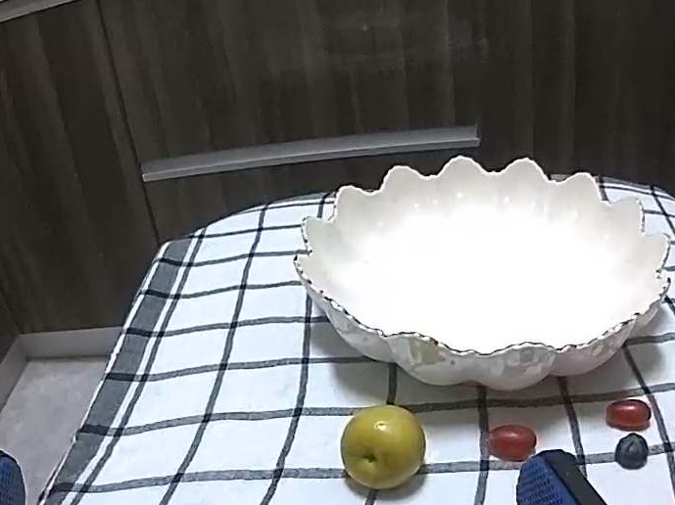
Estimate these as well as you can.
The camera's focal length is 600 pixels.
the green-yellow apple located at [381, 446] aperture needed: 47 mm
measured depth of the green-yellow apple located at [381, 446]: 309 mm
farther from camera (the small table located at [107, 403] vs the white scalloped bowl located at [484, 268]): the white scalloped bowl
